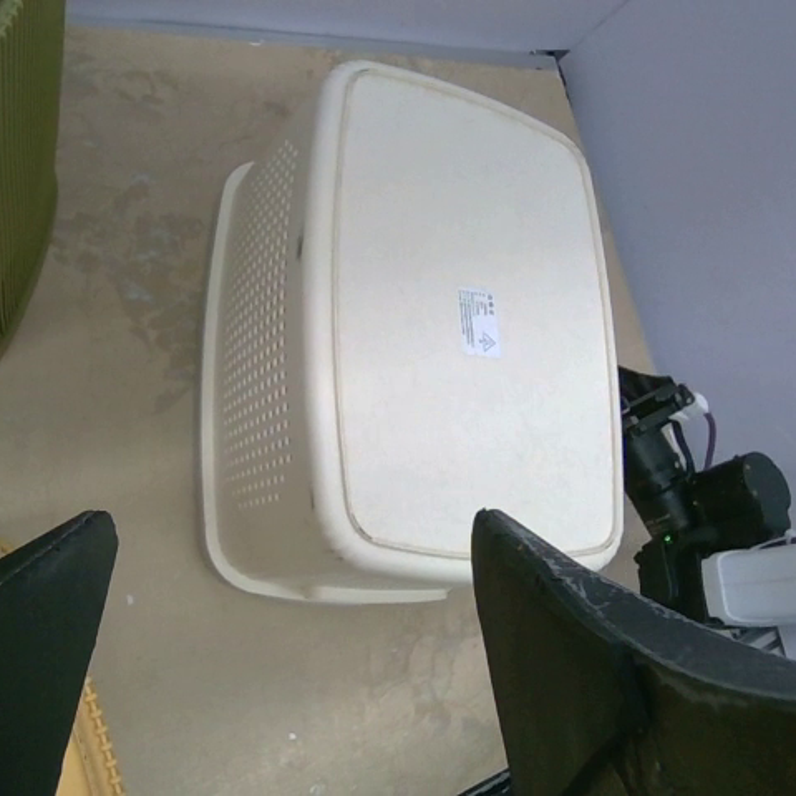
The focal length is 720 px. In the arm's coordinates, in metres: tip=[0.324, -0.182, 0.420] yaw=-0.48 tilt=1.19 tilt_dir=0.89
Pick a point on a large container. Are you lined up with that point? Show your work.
Large container: pixel (412, 397)
Where the gripper would land if it went straight down: (61, 592)
Error right in the image ≈ 0.166 m
Error up in the image ≈ 0.110 m
Image right, in the arm's axes = (cos(yaw), sin(yaw)) = (cos(-0.48), sin(-0.48)) = (0.887, -0.462)
Image up, in the arm's axes = (-sin(yaw), cos(yaw)) = (0.462, 0.887)
Move = error right × image right + error up × image up = 0.166 × (0.887, -0.462) + 0.110 × (0.462, 0.887) = (0.198, 0.021) m
Target = tip + move = (0.324, -0.182) + (0.198, 0.021) = (0.522, -0.161) m
Length of the move = √(0.198² + 0.021²) = 0.199 m
Lined up (within 0.02 m)? 0.199 ≥ 0.02, so no
